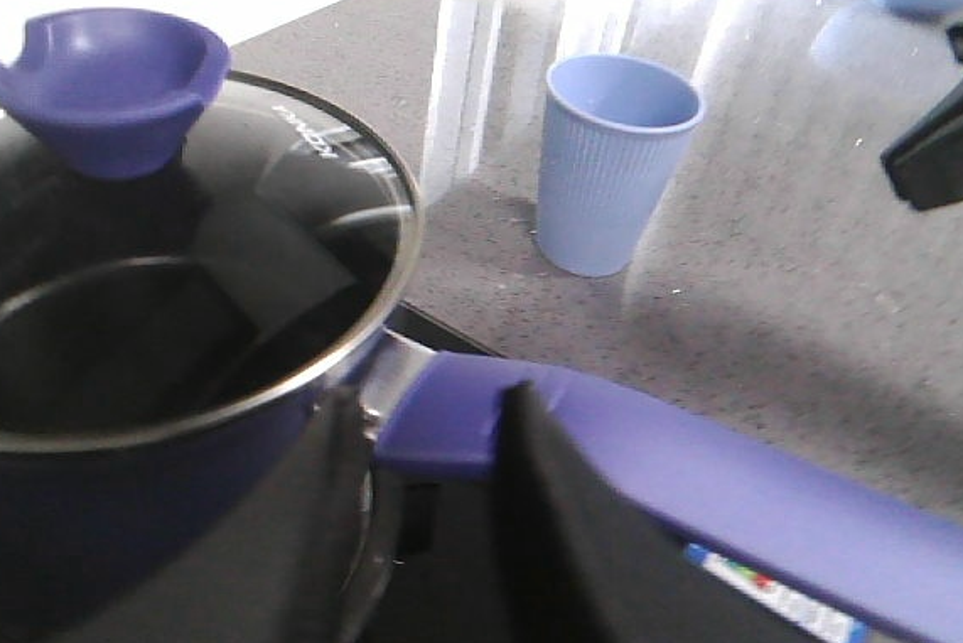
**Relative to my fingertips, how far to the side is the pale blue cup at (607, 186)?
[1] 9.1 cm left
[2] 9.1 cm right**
[2]

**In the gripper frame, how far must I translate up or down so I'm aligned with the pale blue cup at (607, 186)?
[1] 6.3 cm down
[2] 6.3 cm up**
[1]

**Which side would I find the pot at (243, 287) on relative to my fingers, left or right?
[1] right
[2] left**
[2]

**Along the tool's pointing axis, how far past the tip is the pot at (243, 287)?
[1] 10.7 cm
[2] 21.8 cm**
[1]

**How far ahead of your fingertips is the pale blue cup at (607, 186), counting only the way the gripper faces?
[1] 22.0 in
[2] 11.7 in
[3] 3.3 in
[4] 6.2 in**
[2]

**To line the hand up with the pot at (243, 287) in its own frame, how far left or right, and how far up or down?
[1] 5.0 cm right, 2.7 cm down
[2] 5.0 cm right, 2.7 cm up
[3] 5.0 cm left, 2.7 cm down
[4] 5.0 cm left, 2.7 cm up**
[3]

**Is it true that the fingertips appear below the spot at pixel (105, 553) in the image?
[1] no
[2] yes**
[1]

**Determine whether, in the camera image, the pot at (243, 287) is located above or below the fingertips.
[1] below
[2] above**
[2]

